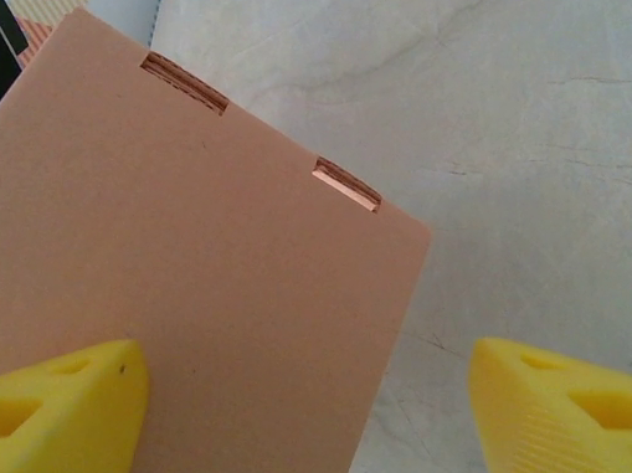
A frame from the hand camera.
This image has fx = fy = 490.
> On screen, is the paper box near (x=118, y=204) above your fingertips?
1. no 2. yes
2. yes
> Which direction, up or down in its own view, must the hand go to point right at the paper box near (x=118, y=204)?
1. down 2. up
2. up
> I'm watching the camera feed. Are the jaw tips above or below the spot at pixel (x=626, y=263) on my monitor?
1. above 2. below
2. below
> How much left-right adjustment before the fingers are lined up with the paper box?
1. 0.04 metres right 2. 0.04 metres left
2. 0.04 metres left
